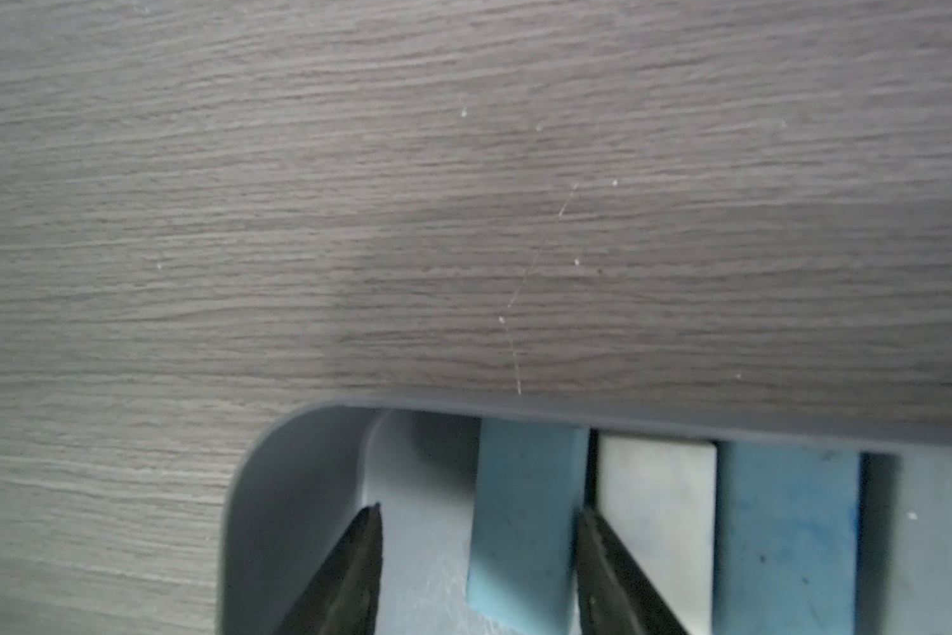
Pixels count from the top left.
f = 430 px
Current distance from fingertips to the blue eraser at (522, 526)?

0.007 meters.

